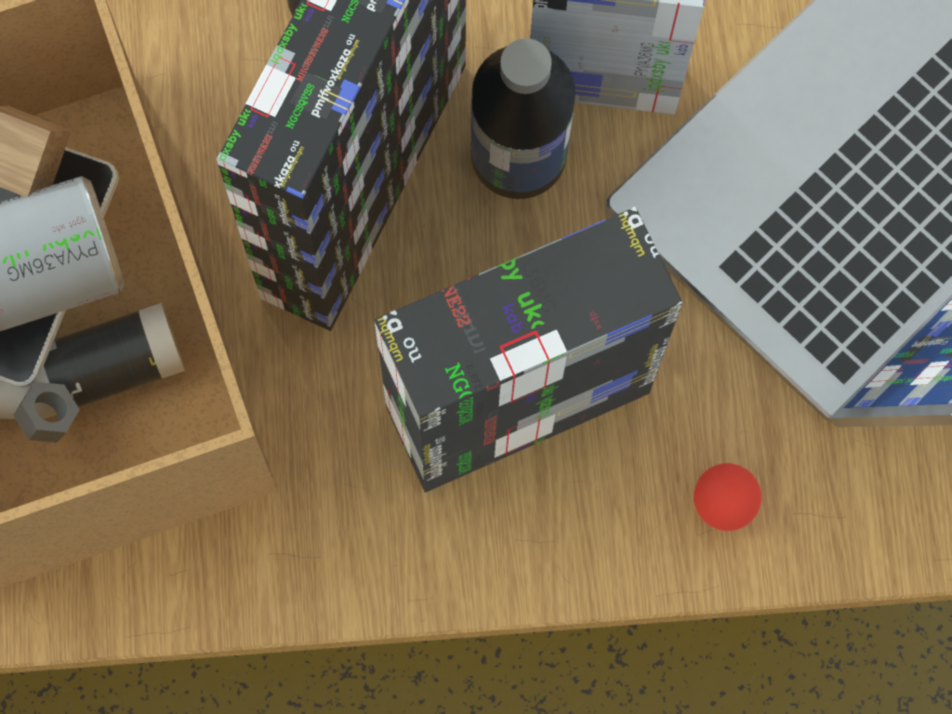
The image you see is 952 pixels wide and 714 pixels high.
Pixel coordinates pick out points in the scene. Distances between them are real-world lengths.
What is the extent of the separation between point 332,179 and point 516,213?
259 millimetres

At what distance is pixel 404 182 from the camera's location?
148.6 centimetres

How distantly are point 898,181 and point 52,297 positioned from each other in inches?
21.72

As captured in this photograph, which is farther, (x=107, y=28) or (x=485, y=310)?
(x=107, y=28)

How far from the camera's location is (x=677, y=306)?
4.091ft

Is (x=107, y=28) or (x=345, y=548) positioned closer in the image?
(x=107, y=28)

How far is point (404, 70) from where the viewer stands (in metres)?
1.31

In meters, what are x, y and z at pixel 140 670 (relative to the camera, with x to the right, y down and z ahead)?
(-0.323, 0.302, 2.177)

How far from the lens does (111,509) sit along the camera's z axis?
4.343 ft

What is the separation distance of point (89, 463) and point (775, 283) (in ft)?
1.50

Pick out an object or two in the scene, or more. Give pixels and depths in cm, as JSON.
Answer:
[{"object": "nut", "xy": [56, 402], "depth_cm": 140.1}, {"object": "box", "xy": [337, 140], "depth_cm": 121.6}]

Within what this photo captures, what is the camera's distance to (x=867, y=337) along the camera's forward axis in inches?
57.33

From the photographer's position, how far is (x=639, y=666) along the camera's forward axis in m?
2.18

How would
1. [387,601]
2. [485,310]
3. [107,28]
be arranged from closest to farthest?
1. [485,310]
2. [107,28]
3. [387,601]

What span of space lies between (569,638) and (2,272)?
38.81 inches

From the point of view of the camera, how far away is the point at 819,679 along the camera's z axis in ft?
7.15

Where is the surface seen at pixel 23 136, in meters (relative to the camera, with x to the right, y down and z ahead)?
(-0.270, -0.132, 1.351)

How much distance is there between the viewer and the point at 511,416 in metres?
1.33
